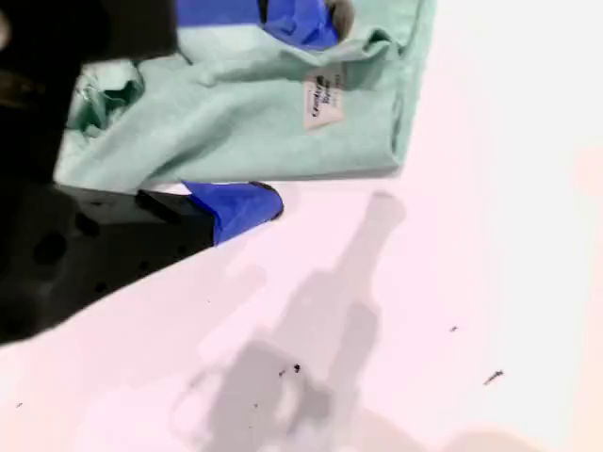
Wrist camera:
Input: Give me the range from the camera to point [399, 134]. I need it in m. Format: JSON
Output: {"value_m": 0.156}
